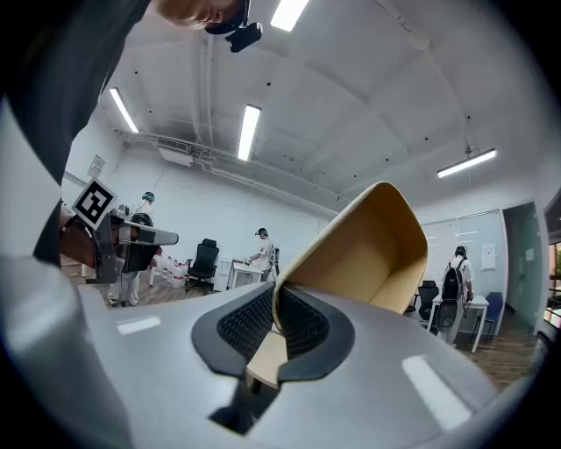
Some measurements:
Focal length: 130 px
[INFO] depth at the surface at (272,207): 403 cm.
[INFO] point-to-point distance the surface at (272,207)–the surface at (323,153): 212 cm.
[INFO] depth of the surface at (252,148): 344 cm.
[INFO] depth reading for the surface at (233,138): 304 cm.
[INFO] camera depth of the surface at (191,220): 316 cm.
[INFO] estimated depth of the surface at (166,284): 219 cm.
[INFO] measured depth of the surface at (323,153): 313 cm.
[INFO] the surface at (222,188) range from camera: 358 cm.
